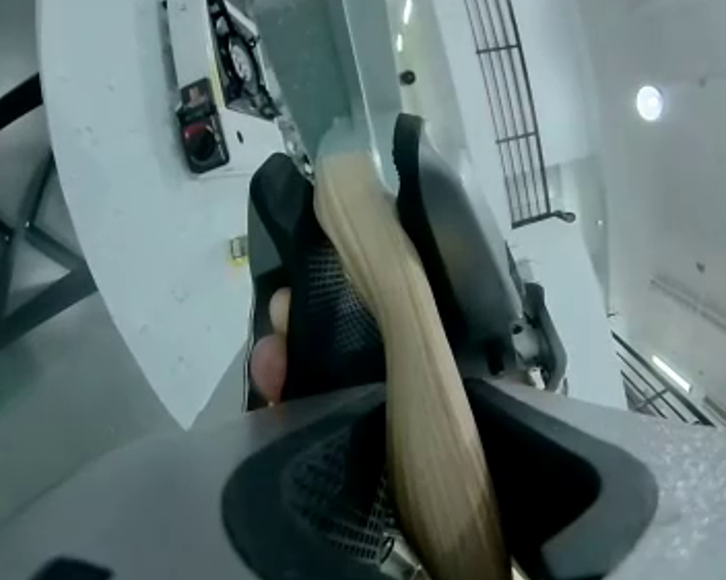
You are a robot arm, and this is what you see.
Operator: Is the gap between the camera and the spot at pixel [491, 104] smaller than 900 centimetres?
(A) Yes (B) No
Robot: A
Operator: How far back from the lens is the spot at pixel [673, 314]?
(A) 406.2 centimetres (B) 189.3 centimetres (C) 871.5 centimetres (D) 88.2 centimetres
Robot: A
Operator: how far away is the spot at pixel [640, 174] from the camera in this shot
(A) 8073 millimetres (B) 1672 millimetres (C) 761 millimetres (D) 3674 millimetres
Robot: D
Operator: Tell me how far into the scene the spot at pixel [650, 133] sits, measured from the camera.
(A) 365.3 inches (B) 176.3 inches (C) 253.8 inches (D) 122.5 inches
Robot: D
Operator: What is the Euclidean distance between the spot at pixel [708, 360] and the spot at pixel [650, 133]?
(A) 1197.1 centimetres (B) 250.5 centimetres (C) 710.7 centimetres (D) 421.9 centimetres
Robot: D
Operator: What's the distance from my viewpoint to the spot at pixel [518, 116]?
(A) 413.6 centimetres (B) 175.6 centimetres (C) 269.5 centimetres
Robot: A
